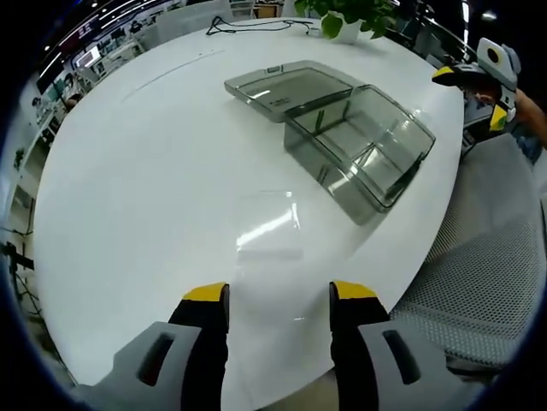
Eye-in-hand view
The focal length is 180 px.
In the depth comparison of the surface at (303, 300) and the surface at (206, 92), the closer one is the surface at (303, 300).
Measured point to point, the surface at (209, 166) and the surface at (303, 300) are 14.9 centimetres apart.
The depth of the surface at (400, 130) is 18.5 centimetres.
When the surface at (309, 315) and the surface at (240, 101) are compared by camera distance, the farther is the surface at (240, 101).
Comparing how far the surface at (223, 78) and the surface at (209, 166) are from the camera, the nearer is the surface at (209, 166).
